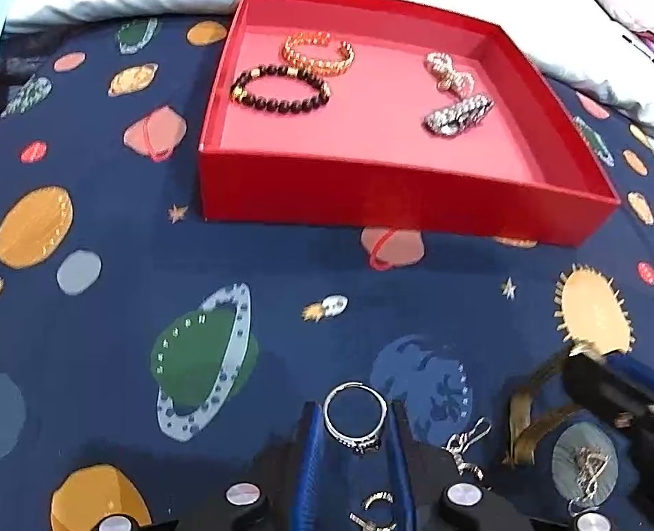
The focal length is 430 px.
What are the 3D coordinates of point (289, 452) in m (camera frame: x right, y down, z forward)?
(-0.009, 0.043, 0.092)

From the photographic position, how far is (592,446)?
0.181 meters

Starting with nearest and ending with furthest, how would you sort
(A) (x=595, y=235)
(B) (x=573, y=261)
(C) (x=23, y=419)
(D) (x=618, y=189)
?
1. (C) (x=23, y=419)
2. (B) (x=573, y=261)
3. (A) (x=595, y=235)
4. (D) (x=618, y=189)

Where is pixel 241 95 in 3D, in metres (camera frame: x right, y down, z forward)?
(-0.059, -0.116, 0.269)

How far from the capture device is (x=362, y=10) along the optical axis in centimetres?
33.5

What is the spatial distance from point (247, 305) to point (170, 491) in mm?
90

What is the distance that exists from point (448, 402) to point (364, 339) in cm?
4.9

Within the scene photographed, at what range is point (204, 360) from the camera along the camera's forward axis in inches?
6.92

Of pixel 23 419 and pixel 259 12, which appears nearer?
pixel 23 419

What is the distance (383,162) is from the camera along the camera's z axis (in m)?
0.189

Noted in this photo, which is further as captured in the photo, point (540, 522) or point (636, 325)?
point (636, 325)

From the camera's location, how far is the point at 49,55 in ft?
1.000

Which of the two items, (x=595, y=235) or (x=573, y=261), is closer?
(x=573, y=261)

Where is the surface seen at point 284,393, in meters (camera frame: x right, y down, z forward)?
(-0.019, 0.054, 0.174)

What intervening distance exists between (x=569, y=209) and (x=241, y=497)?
0.751ft

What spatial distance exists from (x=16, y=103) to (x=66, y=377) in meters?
0.241

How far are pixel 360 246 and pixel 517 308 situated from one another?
3.70 inches

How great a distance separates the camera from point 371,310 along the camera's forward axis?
20.3 centimetres

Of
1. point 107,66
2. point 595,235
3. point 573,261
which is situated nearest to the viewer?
point 573,261

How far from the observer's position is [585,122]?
1.218 ft

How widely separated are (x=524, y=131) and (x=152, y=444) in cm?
33.9

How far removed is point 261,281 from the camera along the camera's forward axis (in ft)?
0.662

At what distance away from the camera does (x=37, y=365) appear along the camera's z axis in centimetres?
15.8
